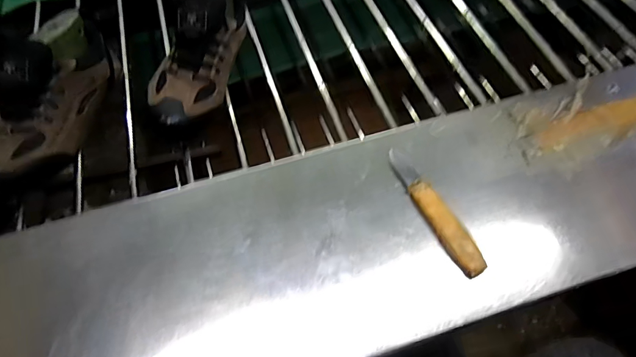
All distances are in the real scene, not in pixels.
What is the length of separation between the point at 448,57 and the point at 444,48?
0.052 ft

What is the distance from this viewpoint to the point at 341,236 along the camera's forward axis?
1.463ft

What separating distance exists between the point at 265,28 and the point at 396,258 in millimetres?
854

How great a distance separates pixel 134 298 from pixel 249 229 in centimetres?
13.2

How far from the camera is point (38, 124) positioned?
477 mm

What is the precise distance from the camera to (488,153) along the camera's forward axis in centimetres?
50.9

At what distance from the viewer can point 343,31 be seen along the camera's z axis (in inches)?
26.14

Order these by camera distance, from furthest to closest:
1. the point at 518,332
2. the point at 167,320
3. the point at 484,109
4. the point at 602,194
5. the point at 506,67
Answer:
1. the point at 518,332
2. the point at 506,67
3. the point at 484,109
4. the point at 602,194
5. the point at 167,320

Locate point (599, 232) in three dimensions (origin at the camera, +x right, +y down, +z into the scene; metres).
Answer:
(0.305, 0.058, 0.470)

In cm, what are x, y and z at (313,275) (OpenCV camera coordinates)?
(-0.5, 9.9, 42.4)

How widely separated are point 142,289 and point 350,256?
0.696ft

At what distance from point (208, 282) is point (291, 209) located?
11.6 cm

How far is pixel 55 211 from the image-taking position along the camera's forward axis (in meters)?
0.725

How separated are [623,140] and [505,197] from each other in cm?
16.7

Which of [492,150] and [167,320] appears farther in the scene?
[492,150]

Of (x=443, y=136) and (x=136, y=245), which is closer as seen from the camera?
(x=136, y=245)

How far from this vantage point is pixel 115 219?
0.443 meters

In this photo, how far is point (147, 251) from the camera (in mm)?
426

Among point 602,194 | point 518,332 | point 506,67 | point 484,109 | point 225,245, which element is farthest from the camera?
point 518,332

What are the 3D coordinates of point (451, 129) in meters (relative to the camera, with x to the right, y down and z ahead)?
(0.166, -0.062, 0.526)

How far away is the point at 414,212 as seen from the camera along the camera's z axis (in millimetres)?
463

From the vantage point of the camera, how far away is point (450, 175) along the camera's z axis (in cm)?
49.3

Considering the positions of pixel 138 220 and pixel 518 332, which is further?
pixel 518 332
